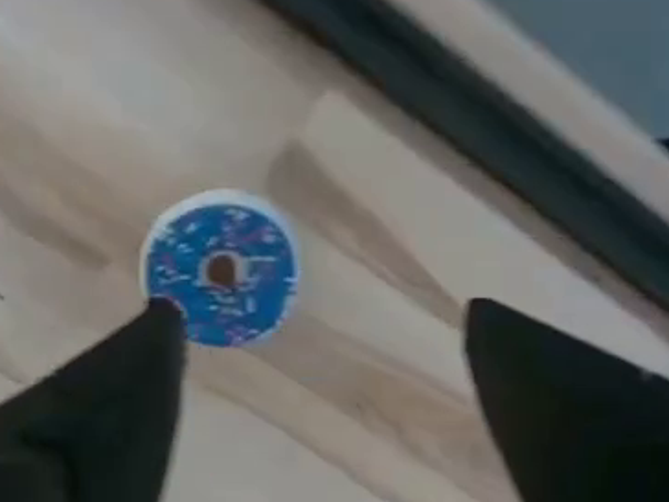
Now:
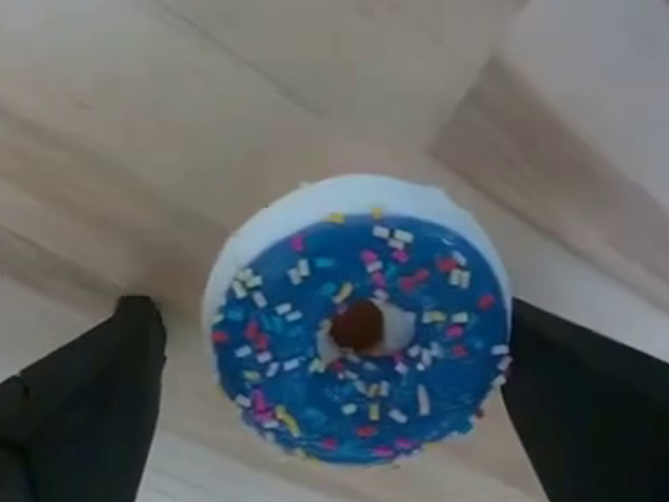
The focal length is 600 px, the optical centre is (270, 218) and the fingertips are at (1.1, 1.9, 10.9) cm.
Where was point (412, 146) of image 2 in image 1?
[254, 177]
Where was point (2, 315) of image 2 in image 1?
[27, 261]
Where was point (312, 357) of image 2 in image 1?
[195, 277]
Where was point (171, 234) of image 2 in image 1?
[123, 216]
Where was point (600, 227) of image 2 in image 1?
[350, 229]
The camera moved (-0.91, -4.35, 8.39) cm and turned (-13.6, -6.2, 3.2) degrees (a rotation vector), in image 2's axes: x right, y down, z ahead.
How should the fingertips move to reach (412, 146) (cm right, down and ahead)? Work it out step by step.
Match in image 1: (254, 177)
Lens distortion: small
Corrected for the turn = (254, 177) rotated by (13.6, 6.2, -3.2) degrees = (314, 27)
Disparity in y = 27 - 146 = -119 px
Pixels from centre = 27 - 218 = -191 px
Depth = (focal length * move down - pixels from centre * move ahead) / disparity = (600 * (-4.35) - (-191) * 8.39) / (-119) = (-2610 - (-1602.49)) / (-119) = -1007.51 / (-119) = 8.5 cm
Right of the camera = (x - centre x) * depth / focal length = (412 - 270) * 8.5 / 600 = 2.0 cm
Down from the camera = (y - centre y) * depth / focal length = (146 - 218) * 8.5 / 600 = -1.0 cm
Offset = (right, down, depth) - fingertips = (2.0, -1.0, 8.5) - (1.1, 1.9, 10.9) = (0.9, -2.9, -2.4) cm
Between the fingers? no
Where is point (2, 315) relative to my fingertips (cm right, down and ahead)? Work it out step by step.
Match in image 1: (27, 261)
Lens distortion: small
Corrected for the turn = (27, 261) rotated by (13.6, 6.2, -3.2) degrees = (97, 130)
Disparity in y = 130 - 315 = -185 px
Pixels from centre = 130 - 218 = -88 px
Depth = (focal length * move down - pixels from centre * move ahead) / disparity = (600 * (-4.35) - (-88) * 8.39) / (-185) = (-2610 - (-738.32)) / (-185) = -1871.68 / (-185) = 10.1 cm
Right of the camera = (x - centre x) * depth / focal length = (2 - 270) * 10.1 / 600 = -4.5 cm
Down from the camera = (y - centre y) * depth / focal length = (315 - 218) * 10.1 / 600 = 1.6 cm
Offset = (right, down, depth) - fingertips = (-4.5, 1.6, 10.1) - (1.1, 1.9, 10.9) = (-5.6, -0.3, -0.8) cm
Between the fingers? no
